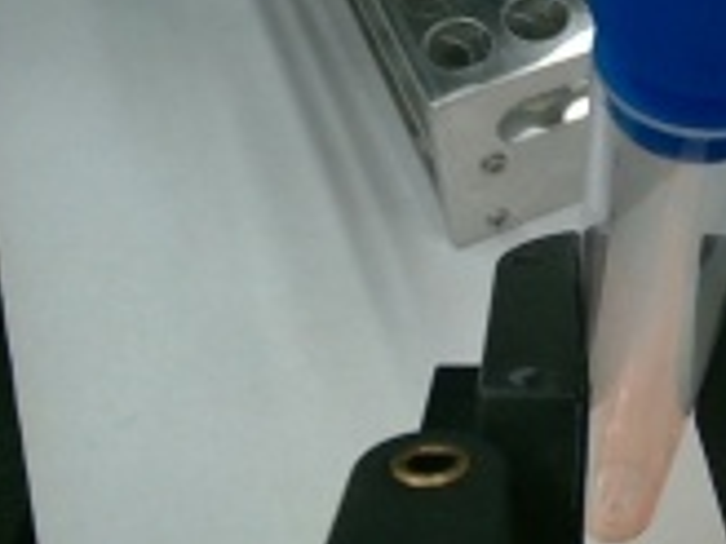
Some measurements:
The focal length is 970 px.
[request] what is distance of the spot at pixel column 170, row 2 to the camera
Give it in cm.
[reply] 39.7
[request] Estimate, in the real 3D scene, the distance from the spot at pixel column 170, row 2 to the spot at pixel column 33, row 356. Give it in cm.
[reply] 15.2
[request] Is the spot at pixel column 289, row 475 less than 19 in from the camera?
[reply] Yes
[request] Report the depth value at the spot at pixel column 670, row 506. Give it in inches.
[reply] 10.4
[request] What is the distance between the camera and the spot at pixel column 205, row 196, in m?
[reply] 0.348
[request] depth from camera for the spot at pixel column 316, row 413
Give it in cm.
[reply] 30.1
